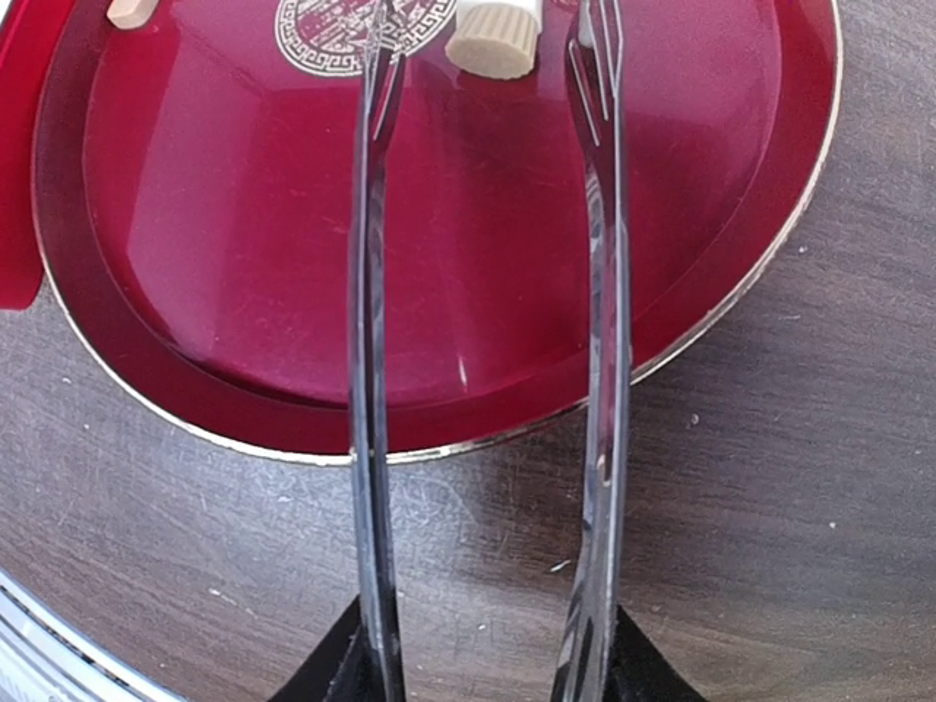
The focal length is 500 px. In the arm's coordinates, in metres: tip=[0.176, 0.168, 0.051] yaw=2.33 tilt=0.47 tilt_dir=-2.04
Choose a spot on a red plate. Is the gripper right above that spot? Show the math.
Red plate: pixel (193, 174)
Going straight down, the gripper lands at: (508, 539)
Gap right in the picture ≈ -0.106 m
Gap up in the picture ≈ 0.119 m
Picture right, in the arm's axes = (cos(yaw), sin(yaw)) = (cos(2.33), sin(2.33)) = (-0.688, 0.725)
Picture up, in the arm's axes = (-sin(yaw), cos(yaw)) = (-0.725, -0.688)
Move = gap right × picture right + gap up × picture up = -0.106 × (-0.688, 0.725) + 0.119 × (-0.725, -0.688) = (-0.013, -0.159) m
Target = tip + move = (0.176, 0.168) + (-0.013, -0.159) = (0.163, 0.009) m
Length of the move = √((-0.013)² + (-0.159)²) = 0.160 m
Lined up (within 0.02 m)? 0.160 ≥ 0.02, so no
